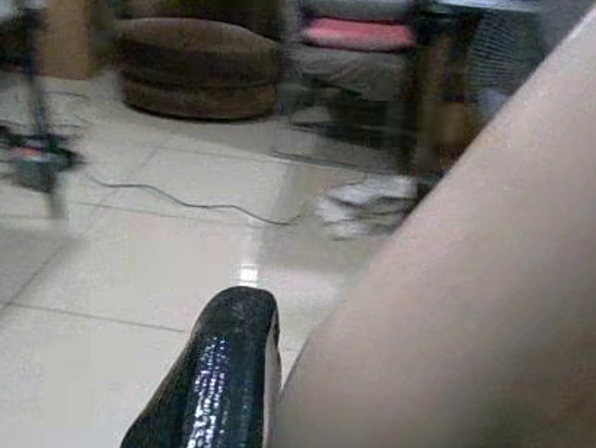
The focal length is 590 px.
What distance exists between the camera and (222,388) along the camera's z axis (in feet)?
0.21

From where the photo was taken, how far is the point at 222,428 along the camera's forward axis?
5.9cm

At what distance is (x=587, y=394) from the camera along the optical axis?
5.6 centimetres

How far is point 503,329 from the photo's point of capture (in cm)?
5.6

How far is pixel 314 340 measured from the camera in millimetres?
65

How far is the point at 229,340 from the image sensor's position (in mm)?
71

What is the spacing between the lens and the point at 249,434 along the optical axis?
0.06 m
